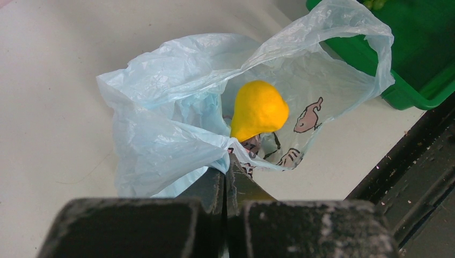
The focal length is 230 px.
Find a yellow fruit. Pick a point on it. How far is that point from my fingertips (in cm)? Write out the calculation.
Where the fingertips would meet: at (226, 159), depth ≈ 14.9 cm
Yellow fruit: at (261, 108), depth ≈ 28.2 cm
Forward = object depth − fingertip depth = 28.2 − 14.9 = 13.3 cm
Right of the fingertips ≈ 4.1 cm
Down from the fingertips ≈ -4.4 cm
Total distance = √(forward² + right² + down²) = √(13.3² + 4.1² + (-4.4)²) = 14.6 cm
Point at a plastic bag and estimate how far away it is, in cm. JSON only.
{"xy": [164, 94], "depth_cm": 21.4}
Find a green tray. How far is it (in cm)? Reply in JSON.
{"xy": [419, 20], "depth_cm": 41.3}
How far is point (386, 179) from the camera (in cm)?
35.5
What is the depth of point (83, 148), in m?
0.387
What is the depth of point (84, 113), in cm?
40.3
